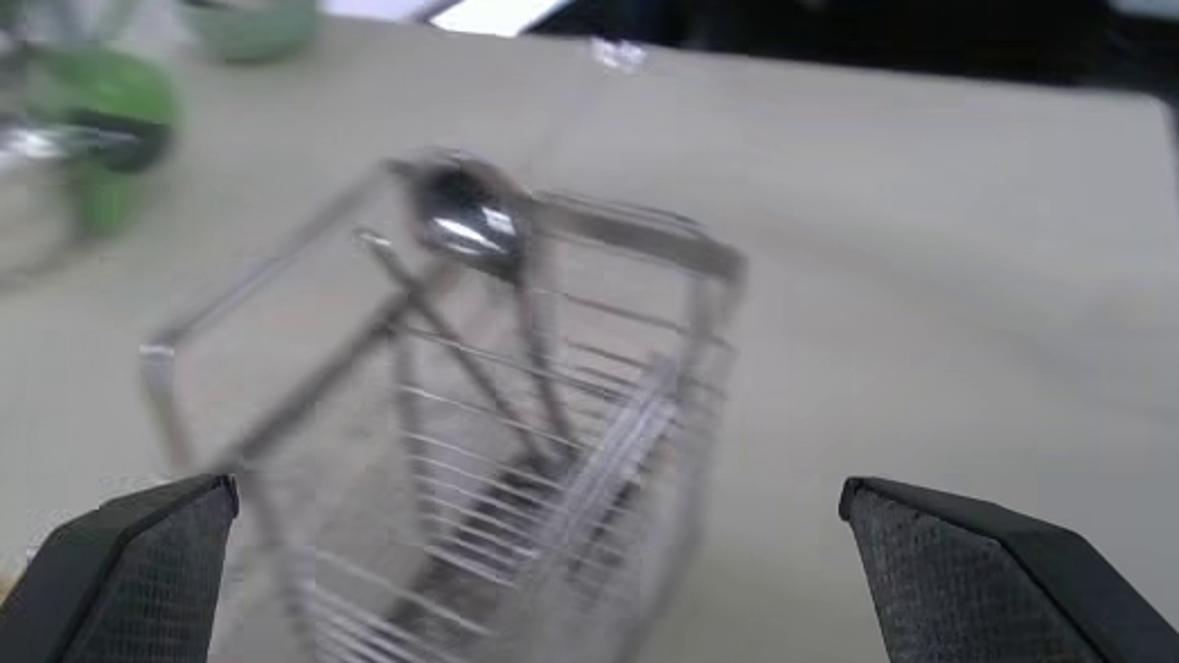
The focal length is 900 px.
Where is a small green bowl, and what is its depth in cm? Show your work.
Position in the image: (251, 5)
Edge pixels: (179, 12), (318, 12)
Apparent size = 318 - 179 = 139 px
Actual size ≈ 12.1 cm
Distance from the camera = focal length * actual size / apparent size = 900 * 12.1 / 139 = 78.3 cm
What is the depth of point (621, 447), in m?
0.209
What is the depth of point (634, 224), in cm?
26.3
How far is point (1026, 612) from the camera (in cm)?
7.1
